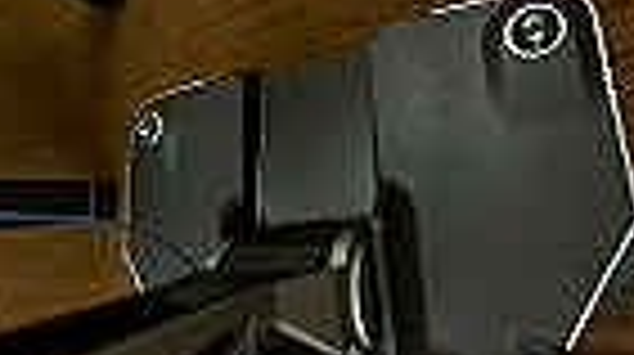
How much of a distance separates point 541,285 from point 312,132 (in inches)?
12.75

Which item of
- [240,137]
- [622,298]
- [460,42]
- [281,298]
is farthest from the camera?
[240,137]

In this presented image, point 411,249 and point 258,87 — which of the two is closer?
point 411,249

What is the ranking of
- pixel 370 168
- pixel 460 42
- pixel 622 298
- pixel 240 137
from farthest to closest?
pixel 240 137 > pixel 370 168 > pixel 460 42 > pixel 622 298

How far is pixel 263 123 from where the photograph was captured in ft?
1.95

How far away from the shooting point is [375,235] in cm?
40.7

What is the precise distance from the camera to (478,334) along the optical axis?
38.9 cm

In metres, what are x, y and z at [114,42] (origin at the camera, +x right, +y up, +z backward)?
(-0.450, 0.301, -0.900)

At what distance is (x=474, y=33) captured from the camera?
428 millimetres

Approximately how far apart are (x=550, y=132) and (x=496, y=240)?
0.385ft

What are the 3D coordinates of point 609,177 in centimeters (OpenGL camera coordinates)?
(26.5, 0.0, -36.4)

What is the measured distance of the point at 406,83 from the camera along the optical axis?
457 millimetres

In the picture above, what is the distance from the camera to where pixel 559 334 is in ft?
1.19

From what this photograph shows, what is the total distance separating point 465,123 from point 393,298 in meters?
0.20

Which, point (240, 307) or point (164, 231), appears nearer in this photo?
point (240, 307)

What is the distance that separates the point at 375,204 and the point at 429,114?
118mm

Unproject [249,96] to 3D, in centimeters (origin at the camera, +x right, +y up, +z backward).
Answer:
(-9.7, 11.8, -58.6)

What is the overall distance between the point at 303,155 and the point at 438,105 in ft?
0.65

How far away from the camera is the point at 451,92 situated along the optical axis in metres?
0.43

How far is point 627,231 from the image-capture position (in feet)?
1.15

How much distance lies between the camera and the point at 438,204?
422 millimetres

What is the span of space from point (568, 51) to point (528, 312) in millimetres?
253

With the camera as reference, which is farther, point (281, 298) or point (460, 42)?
point (460, 42)
